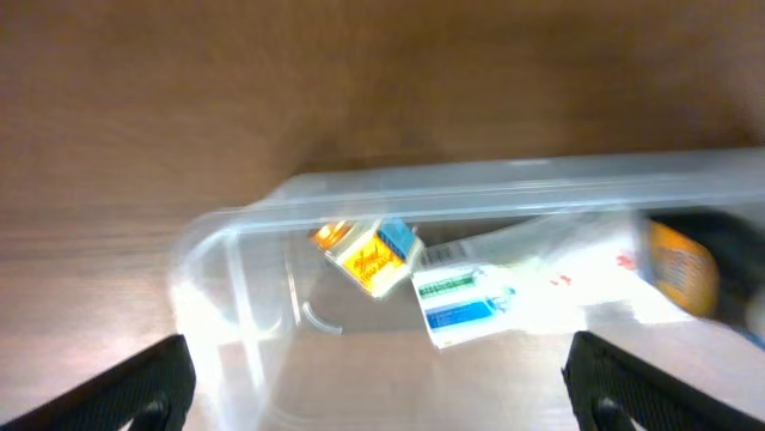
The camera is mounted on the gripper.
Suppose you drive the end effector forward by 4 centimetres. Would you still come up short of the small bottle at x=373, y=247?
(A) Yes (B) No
(A) Yes
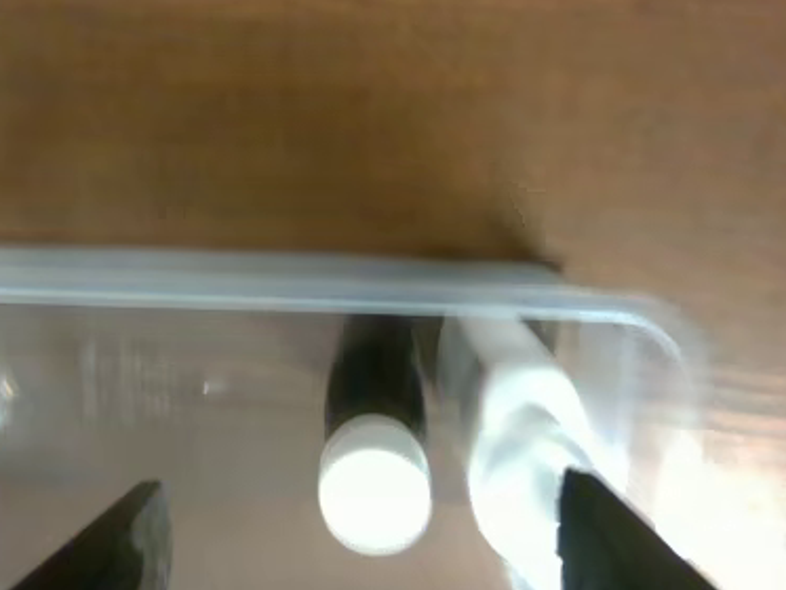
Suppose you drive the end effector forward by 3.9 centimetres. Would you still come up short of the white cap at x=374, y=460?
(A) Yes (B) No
(A) Yes
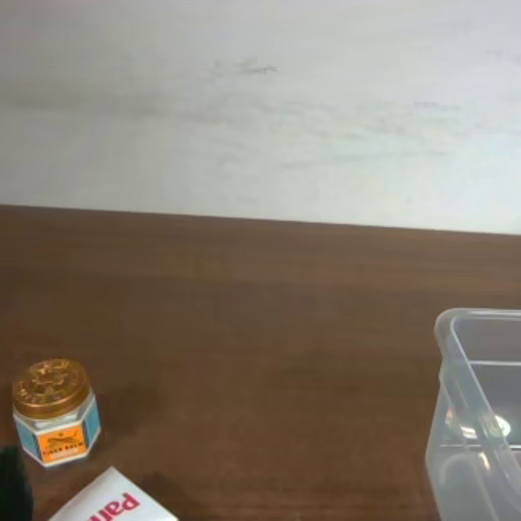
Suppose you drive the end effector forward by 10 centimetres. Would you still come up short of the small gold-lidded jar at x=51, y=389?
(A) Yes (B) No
(A) Yes
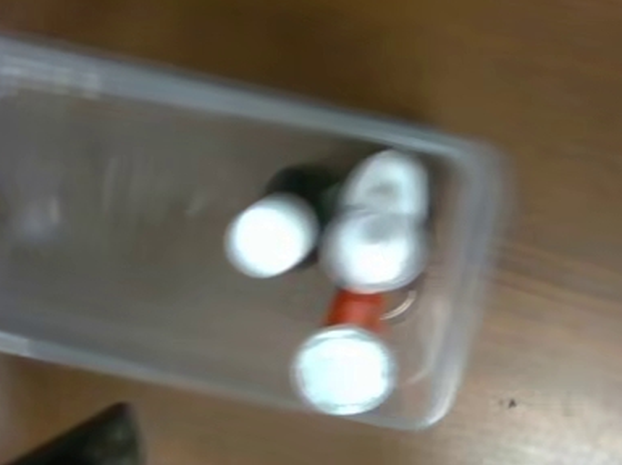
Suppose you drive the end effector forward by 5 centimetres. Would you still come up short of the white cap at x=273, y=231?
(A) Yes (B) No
(A) Yes
